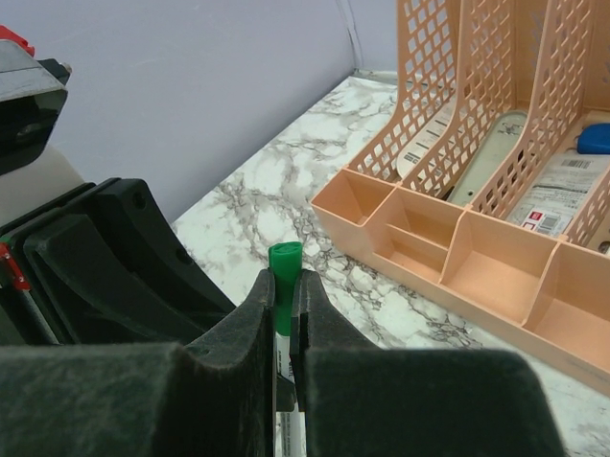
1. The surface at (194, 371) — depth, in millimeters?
~37 mm
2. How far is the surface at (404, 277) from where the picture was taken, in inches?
~15.9 in
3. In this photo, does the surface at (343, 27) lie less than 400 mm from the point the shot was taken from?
no
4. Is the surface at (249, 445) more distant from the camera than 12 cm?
no
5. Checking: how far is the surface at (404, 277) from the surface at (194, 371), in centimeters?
~38.6 cm
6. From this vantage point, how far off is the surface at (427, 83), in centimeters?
~50.2 cm
